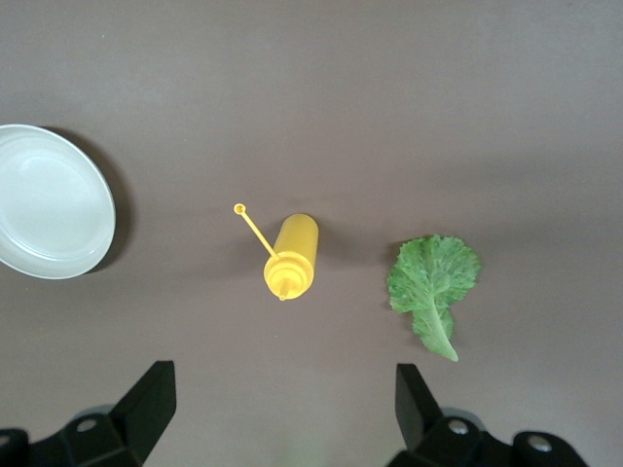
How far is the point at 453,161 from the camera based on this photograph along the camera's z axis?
1.473ft

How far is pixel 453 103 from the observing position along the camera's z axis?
1.404 feet

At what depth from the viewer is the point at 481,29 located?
403 millimetres

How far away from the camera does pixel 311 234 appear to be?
1.403 feet

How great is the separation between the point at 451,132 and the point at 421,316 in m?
0.234

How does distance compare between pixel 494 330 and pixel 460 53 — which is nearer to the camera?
pixel 460 53

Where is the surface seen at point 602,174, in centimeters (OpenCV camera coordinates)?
(34.3, -7.2, 44.4)

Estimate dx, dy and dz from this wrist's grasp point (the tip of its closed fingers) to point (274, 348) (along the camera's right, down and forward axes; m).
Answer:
(-0.046, 0.105, 0.382)

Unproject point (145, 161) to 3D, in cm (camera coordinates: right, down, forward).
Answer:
(-21.0, -9.1, 46.7)

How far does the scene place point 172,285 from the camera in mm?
521

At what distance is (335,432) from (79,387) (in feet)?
1.341

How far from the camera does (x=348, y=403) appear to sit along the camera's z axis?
57.1cm

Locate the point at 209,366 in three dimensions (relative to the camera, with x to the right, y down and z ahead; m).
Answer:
(-0.156, 0.196, 0.561)

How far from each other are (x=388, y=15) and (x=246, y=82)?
6.77 inches

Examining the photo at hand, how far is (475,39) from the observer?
1.334 feet

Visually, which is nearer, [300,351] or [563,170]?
[563,170]

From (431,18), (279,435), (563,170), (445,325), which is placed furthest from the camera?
(279,435)

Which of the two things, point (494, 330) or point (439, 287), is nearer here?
point (439, 287)

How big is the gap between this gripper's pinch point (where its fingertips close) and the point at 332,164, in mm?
328

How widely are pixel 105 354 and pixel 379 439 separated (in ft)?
1.448

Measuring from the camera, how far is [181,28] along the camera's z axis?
417mm

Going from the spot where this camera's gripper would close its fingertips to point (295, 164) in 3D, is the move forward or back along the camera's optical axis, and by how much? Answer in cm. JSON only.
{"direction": "forward", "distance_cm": 29.5}

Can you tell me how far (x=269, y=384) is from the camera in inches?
22.30

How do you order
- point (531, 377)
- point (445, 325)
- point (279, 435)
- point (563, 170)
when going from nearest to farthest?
1. point (563, 170)
2. point (445, 325)
3. point (531, 377)
4. point (279, 435)

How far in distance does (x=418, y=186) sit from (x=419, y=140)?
55 millimetres

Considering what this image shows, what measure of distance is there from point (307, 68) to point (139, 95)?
0.201m

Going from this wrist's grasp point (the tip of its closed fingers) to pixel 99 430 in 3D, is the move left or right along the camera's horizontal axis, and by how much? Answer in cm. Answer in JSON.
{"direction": "left", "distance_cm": 4.9}
